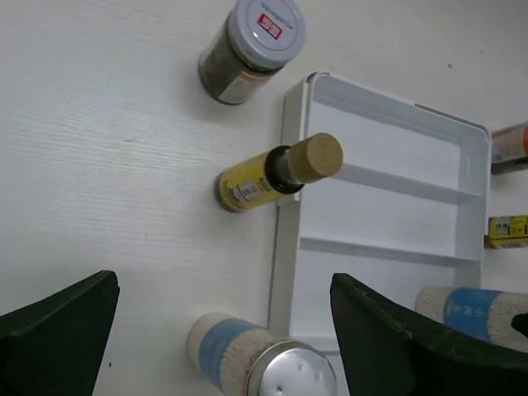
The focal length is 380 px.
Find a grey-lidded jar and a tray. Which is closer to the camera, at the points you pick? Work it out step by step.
Grey-lidded jar: at (261, 34), depth ~ 29.0 cm
Tray: at (395, 221), depth ~ 45.3 cm
Depths: 29.0 < 45.3
Closer to the camera: grey-lidded jar
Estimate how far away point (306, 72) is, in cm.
41.9
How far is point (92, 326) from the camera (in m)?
0.13
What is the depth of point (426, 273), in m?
0.47
